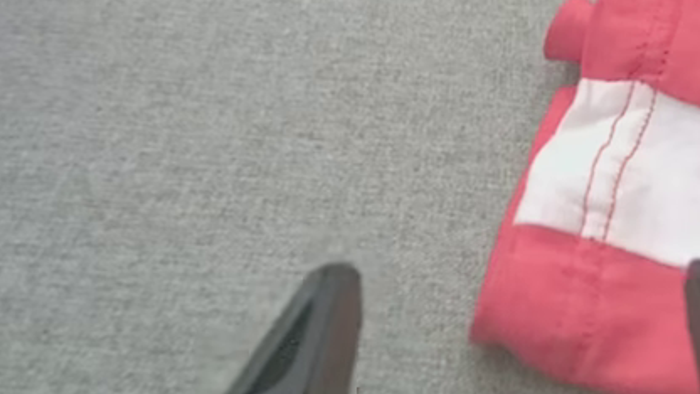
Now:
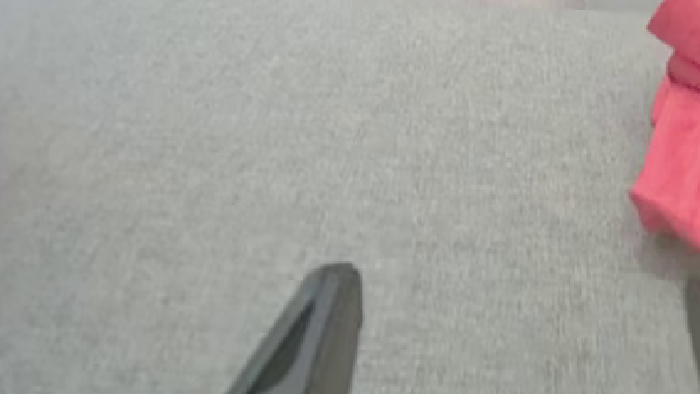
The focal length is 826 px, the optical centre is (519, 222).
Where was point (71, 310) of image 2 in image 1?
[51, 24]
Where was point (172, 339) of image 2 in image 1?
[147, 46]
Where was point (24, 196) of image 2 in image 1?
out of view
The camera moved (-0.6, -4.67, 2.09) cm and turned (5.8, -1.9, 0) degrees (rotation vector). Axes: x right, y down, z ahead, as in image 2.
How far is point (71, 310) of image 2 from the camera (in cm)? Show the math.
Match in image 1: (51, 24)
Lens distortion: small
With the camera's turn undone = (51, 24) rotated by (-5.8, 1.9, 0) degrees = (95, 113)
Parallax in y = 113 - 310 = -197 px
Pixels from centre = 113 - 222 = -109 px
Depth = (focal length × move down - pixels from centre × move ahead) / parallax = (826 × (-4.67) - (-109) × 2.09) / (-197) = (-3857.42 - (-227.81)) / (-197) = -3629.61 / (-197) = 18.4 cm
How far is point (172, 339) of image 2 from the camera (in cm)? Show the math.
Match in image 1: (147, 46)
Lens distortion: small
With the camera's turn undone = (147, 46) rotated by (-5.8, 1.9, 0) degrees = (185, 134)
Parallax in y = 134 - 339 = -205 px
Pixels from centre = 134 - 222 = -88 px
Depth = (focal length × move down - pixels from centre × move ahead) / parallax = (826 × (-4.67) - (-88) × 2.09) / (-205) = (-3857.42 - (-183.92)) / (-205) = -3673.5 / (-205) = 17.9 cm
